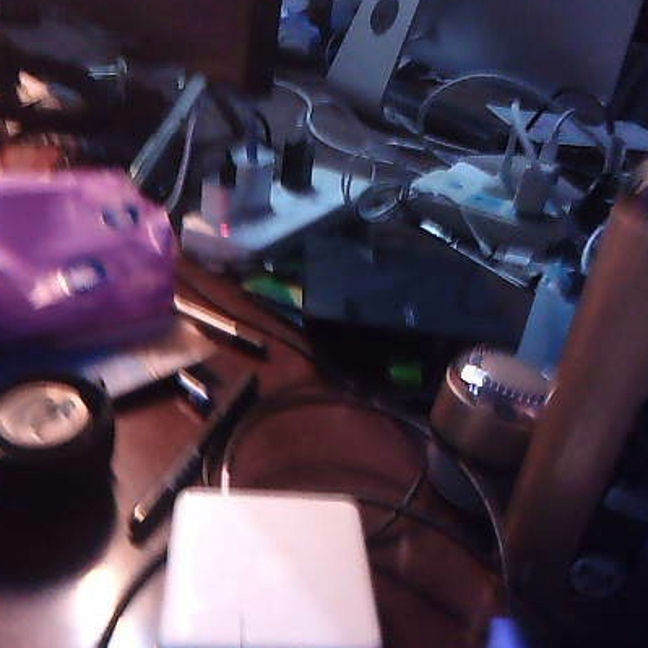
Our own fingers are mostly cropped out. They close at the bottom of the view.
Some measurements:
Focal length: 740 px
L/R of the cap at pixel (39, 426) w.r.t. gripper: left
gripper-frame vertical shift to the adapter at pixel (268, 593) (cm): down 14.3
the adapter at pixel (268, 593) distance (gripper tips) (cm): 18.9
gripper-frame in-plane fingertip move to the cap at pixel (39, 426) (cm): left 11.2, down 12.6
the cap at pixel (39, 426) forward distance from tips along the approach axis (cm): 19.9
